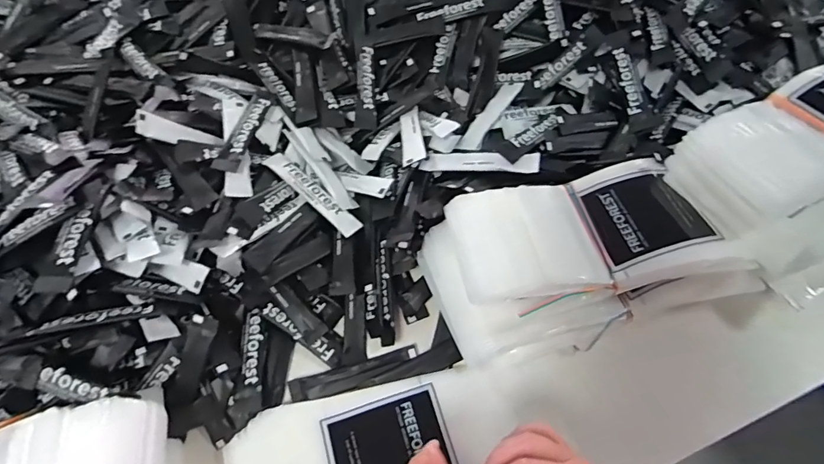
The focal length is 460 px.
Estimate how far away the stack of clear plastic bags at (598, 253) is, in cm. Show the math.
Edges: (440, 306), (740, 244)
Actual size ≈ 28.7 cm
Size in the image = sqrt((740 - 440)^2 + (306 - 244)^2) = 306 px
Distance = focal length * actual size / size in the image = 460 * 28.7 / 306 = 43.1 cm
